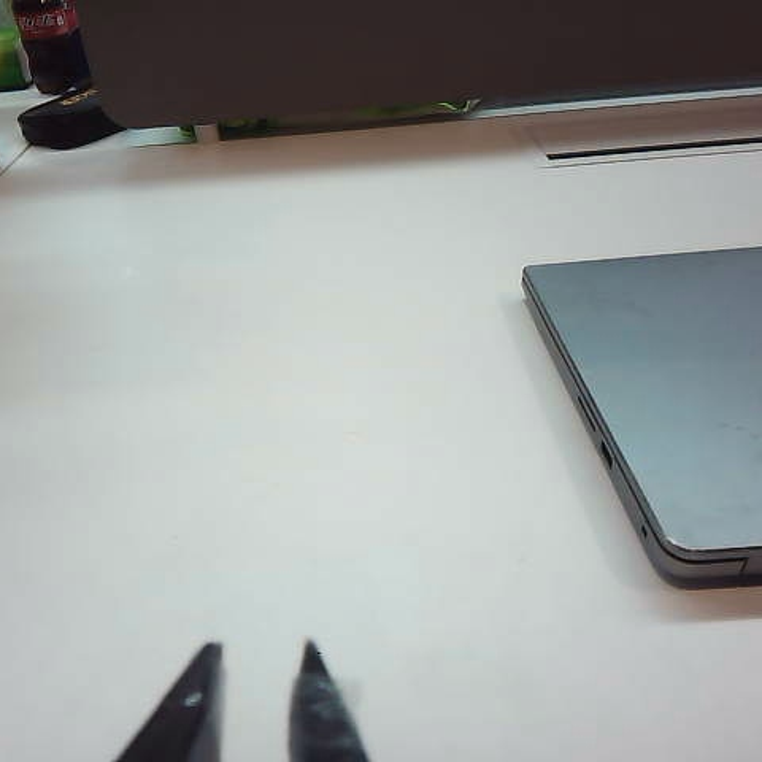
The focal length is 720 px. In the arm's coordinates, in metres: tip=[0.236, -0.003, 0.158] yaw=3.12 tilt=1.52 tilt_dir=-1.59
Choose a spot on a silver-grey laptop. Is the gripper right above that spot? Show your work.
Silver-grey laptop: pixel (689, 356)
Spot straight below the gripper: below the image
Gap right in the image ≈ 0.173 m
Gap up in the image ≈ 0.249 m
Image right, in the arm's axes = (cos(yaw), sin(yaw)) = (cos(3.12), sin(3.12)) = (-1.000, 0.022)
Image up, in the arm's axes = (-sin(yaw), cos(yaw)) = (-0.022, -1.000)
Move = gap right · image right + gap up · image up = 0.173 · (-1.000, 0.022) + 0.249 · (-0.022, -1.000) = (-0.178, -0.245) m
Goal = tip + move = (0.236, -0.003) + (-0.178, -0.245) = (0.058, -0.248) m
Distance to move = √((-0.178)² + (-0.245)²) = 0.303 m
Lined up (within 0.02 m)? 0.303 ≥ 0.02, so no
